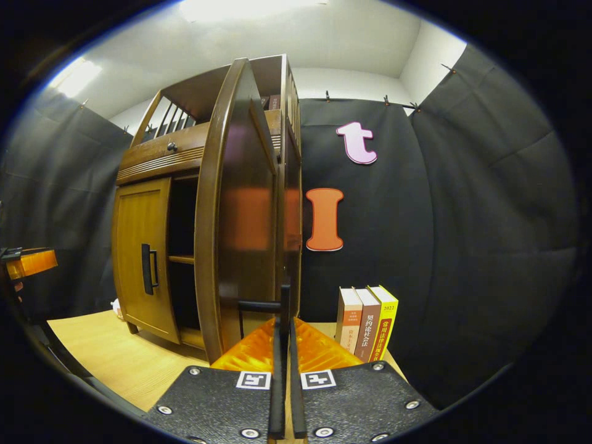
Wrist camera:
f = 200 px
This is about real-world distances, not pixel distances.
From the spot at (389, 206) to the spot at (343, 126) it is 54.8 cm.
The distance from the camera to the spot at (343, 126) is 95.3 cm.
The camera sees the spot at (341, 140) at a depth of 94.5 cm.
The distance from the camera to the spot at (354, 195) exceeds that to the spot at (148, 179) by 45.5 cm.
The spot at (389, 206) has a depth from the camera of 87.7 cm.
The vector from the spot at (341, 140) to the spot at (148, 179) has a length of 90.3 cm.
